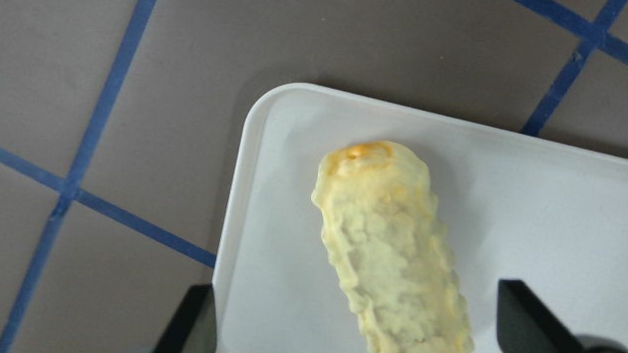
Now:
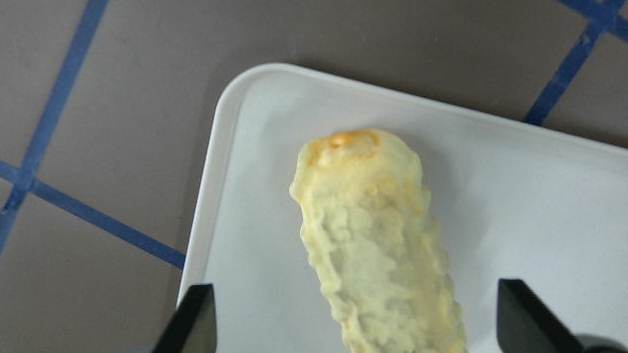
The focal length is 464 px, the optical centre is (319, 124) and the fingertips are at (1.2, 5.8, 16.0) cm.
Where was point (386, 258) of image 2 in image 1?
[399, 258]
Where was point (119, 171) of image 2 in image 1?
[155, 180]
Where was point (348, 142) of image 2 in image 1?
[363, 153]
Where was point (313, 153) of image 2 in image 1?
[332, 163]
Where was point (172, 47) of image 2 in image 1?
[204, 68]
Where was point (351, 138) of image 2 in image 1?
[366, 150]
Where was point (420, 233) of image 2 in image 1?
[428, 235]
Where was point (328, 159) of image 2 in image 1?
[346, 169]
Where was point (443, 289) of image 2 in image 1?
[449, 284]
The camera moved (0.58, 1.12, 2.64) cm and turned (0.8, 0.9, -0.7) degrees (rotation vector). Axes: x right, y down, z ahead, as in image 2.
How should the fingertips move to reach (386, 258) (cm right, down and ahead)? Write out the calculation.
In image 1: (399, 258)
Lens distortion: small
With the camera's turn undone = (399, 258) rotated by (-0.8, -0.9, 0.7) degrees = (390, 266)
Disparity in y = 266 − 258 = 8 px, too small to triangulate
Depth ≈ 22.4 cm
Right of the camera = (x − centre x) × depth ÷ focal length = (386 − 319) × 22.4 ÷ 464 = 3.2 cm
Down from the camera = (y − centre y) × depth ÷ focal length = (258 − 124) × 22.4 ÷ 464 = 6.5 cm
Offset = (right, down, depth) − fingertips = (3.2, 6.5, 22.4) − (1.2, 5.8, 16.0) = (2.0, 0.7, 6.4) cm
If I closed now, would that point be between the fingertips? no
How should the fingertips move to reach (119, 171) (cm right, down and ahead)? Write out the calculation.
In image 1: (155, 180)
Lens distortion: small
With the camera's turn undone = (155, 180) rotated by (-0.8, -0.9, 0.7) degrees = (146, 185)
Disparity in x = 146 − 119 = 27 px
Pixels from centre = 146 − 319 = -173 px
Depth = (focal length × move right − pixels from centre × move ahead) ÷ disparity = (464 × 0.58 − (-173) × 2.64) ÷ 27 = (269.12 − (-456.72)) ÷ 27 = 725.84 ÷ 27 = 26.9 cm
Right of the camera = (x − centre x) × depth ÷ focal length = (119 − 319) × 26.9 ÷ 464 = -11.6 cm
Down from the camera = (y − centre y) × depth ÷ focal length = (171 − 124) × 26.9 ÷ 464 = 2.7 cm
Offset = (right, down, depth) − fingertips = (-11.6, 2.7, 26.9) − (1.2, 5.8, 16.0) = (-12.8, -3.1, 10.9) cm
If I closed now, would that point be between the fingertips? no
